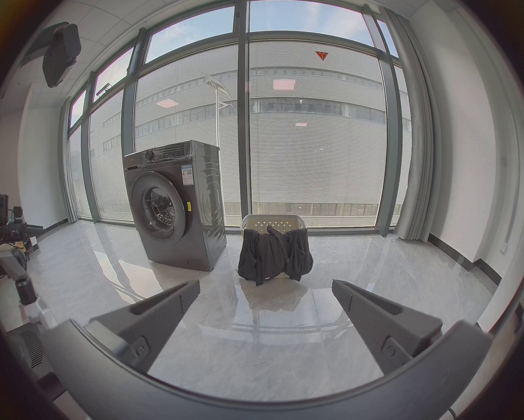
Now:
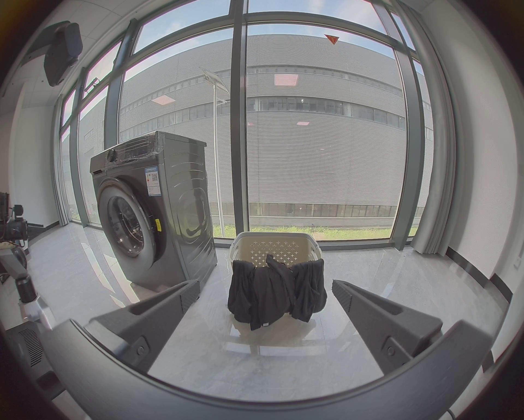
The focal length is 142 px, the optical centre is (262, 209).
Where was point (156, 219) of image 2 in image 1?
[188, 202]
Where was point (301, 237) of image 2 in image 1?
[293, 218]
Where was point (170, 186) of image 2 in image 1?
[199, 179]
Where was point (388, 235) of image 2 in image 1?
[373, 224]
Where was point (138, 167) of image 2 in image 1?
[175, 165]
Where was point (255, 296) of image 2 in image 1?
[259, 256]
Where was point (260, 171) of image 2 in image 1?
[261, 170]
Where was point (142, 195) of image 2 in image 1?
[178, 185]
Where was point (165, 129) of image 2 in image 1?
[180, 134]
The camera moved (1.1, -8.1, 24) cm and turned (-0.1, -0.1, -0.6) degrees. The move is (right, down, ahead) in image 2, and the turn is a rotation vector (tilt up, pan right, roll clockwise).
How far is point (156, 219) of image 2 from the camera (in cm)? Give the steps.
In image 1: (188, 202)
Lens distortion: too large to triangulate
Depth ≈ 47.1 cm
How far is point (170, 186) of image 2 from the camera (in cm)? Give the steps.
In image 1: (199, 179)
Lens distortion: too large to triangulate
Depth ≈ 47.5 cm
